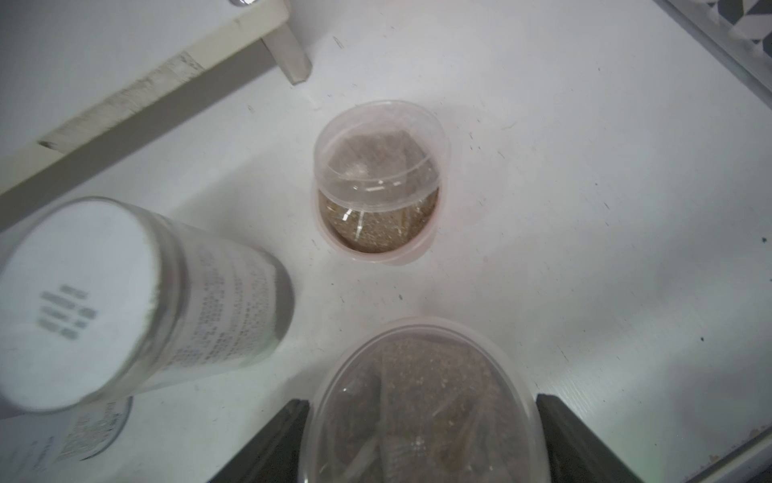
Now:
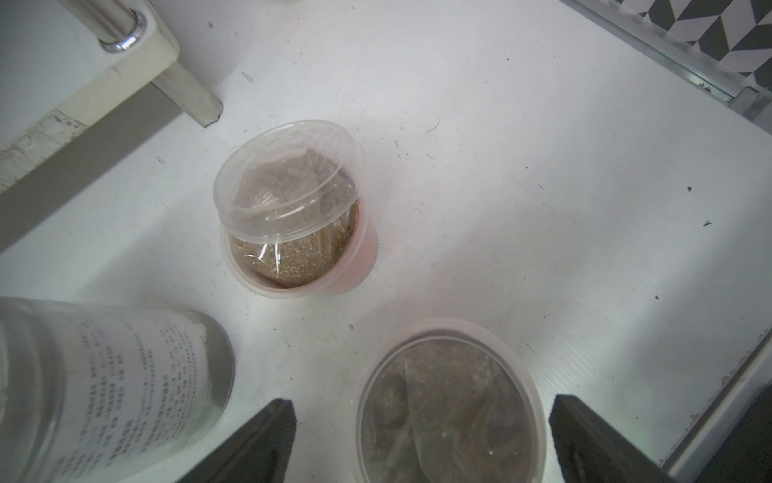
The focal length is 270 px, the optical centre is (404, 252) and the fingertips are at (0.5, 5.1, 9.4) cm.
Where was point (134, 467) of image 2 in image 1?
[216, 369]
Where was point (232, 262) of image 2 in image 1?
[318, 217]
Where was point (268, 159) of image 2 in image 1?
[364, 132]
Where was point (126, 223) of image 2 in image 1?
[216, 160]
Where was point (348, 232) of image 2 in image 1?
[422, 214]
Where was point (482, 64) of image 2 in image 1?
[569, 69]
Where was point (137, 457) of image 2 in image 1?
[220, 362]
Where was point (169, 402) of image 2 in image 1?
[248, 325]
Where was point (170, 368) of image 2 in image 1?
[251, 297]
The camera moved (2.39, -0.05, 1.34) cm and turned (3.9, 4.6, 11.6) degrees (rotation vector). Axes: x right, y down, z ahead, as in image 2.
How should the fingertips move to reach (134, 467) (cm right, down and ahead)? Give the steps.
In image 1: (216, 369)
Lens distortion: small
Without the rotation = (216, 369) rotated by (-3.9, -4.6, -11.6) degrees = (207, 441)
Disparity in x = 207 - 134 = 73 px
Pixels from centre = 207 - 404 = -197 px
Depth = (focal length × move right - pixels from centre × move ahead) / disparity = (270 × 2.39 - (-197) × 1.34) / 73 = (645.3 - (-263.98)) / 73 = 909.28 / 73 = 12.5 cm
Right of the camera ≈ -12.6 cm
Down from the camera ≈ 9.3 cm
From the fingertips = (right, down, depth) - fingertips = (-12.6, 9.3, 12.5) - (0.5, 5.1, 9.4) = (-13.1, 4.2, 3.1) cm
If I closed now, would that point be between the fingertips? no
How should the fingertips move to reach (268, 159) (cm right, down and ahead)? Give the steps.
In image 1: (364, 132)
Lens distortion: small
Without the rotation = (364, 132) rotated by (-3.9, -4.6, -11.6) degrees = (322, 164)
Disparity in x = 322 - 268 = 54 px
Pixels from centre = 322 - 404 = -82 px
Depth = (focal length × move right - pixels from centre × move ahead) / disparity = (270 × 2.39 - (-82) × 1.34) / 54 = (645.3 - (-109.88)) / 54 = 755.18 / 54 = 14.0 cm
Right of the camera ≈ -7.1 cm
Down from the camera ≈ -4.5 cm
From the fingertips = (right, down, depth) - fingertips = (-7.1, -4.5, 14.0) - (0.5, 5.1, 9.4) = (-7.6, -9.6, 4.6) cm
If I closed now, would that point be between the fingertips? no
